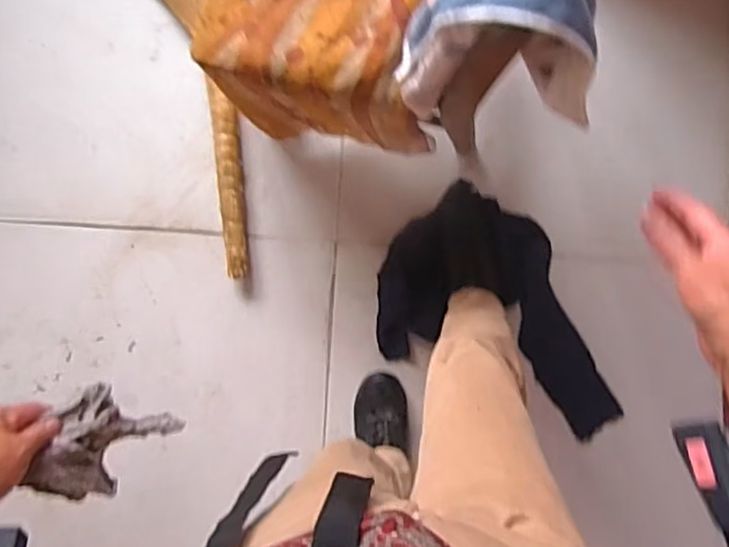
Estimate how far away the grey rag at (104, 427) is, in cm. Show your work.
Endpoints: (103, 382), (48, 494)
Actual span ≈ 11.8 cm
Span in the image = √((103 − 48)² + (494 − 382)²) = 125 px
Focal length ≈ 640 px
Distance from the camera = focal length × actual span / span in the image = 640 × 11.8 / 125 = 60.4 cm
